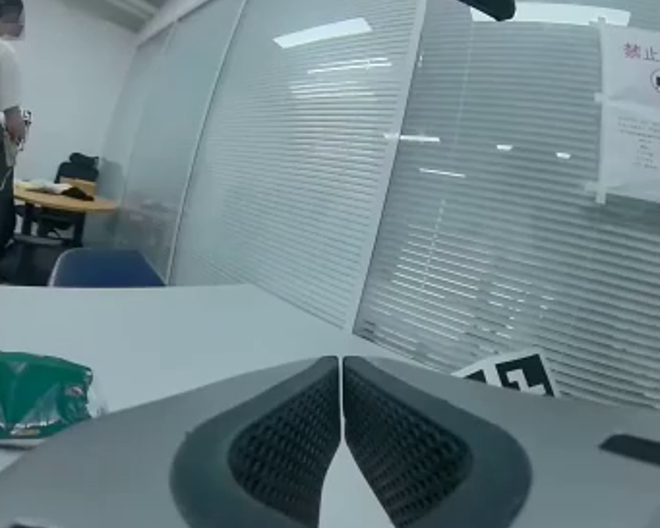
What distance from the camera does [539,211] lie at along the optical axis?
1.896 feet

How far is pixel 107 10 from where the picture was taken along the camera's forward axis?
207.8 cm

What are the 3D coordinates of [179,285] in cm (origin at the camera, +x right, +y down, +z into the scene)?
(-80.0, 13.0, 148.2)

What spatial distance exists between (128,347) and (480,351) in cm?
77.3

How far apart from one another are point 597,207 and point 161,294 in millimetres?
1131

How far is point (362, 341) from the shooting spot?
0.813 meters

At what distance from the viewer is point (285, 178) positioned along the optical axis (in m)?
1.020

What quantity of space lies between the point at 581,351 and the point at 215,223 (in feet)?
4.482

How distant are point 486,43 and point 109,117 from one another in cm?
384.8

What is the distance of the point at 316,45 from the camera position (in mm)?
930

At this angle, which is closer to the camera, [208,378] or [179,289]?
[208,378]

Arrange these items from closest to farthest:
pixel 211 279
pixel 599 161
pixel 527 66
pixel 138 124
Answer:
pixel 599 161
pixel 527 66
pixel 211 279
pixel 138 124

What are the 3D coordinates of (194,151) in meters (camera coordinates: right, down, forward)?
(-0.733, -0.580, 1.406)

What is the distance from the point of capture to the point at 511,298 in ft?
2.053

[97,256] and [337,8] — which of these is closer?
[97,256]

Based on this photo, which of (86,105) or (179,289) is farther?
(86,105)

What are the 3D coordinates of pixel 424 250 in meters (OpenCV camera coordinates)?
(0.250, -0.032, 0.747)

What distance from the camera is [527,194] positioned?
0.589 m

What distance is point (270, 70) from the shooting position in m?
1.078

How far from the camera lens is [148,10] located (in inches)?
83.09

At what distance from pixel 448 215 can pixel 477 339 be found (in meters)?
0.321

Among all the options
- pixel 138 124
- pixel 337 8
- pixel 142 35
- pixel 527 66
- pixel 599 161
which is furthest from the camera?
pixel 142 35

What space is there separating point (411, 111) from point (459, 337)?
633 millimetres
